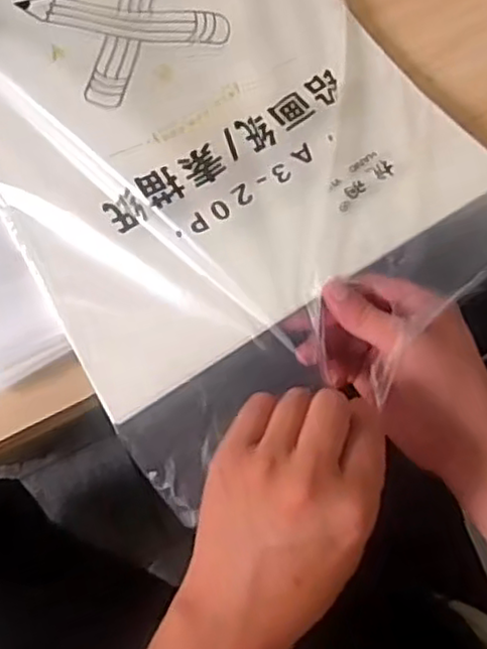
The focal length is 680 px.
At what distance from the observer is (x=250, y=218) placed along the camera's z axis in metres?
0.42

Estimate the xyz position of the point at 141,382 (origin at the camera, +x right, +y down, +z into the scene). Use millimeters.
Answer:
(-60, 31, 398)

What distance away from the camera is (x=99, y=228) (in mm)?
421

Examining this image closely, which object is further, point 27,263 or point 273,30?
point 273,30

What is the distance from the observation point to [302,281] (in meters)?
0.41

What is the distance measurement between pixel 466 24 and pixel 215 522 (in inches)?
15.88

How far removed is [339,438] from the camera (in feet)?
1.10

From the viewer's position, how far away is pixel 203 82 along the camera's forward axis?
438 millimetres

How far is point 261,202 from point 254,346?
9.2cm

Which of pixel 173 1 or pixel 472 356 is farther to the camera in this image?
pixel 173 1

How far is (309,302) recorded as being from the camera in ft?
1.33

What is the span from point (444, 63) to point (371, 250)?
0.18 m

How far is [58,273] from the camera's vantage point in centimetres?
41.8

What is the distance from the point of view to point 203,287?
0.41 metres

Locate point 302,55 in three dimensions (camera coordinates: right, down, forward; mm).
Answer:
(43, -196, 474)

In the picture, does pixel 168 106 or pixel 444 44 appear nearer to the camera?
pixel 168 106

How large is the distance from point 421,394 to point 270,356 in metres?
0.09

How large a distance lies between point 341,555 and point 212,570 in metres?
0.06

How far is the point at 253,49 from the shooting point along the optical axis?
1.529ft

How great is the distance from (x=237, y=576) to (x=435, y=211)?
0.25 m

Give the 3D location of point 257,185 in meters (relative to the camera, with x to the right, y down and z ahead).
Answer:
(0.008, -0.089, 0.421)
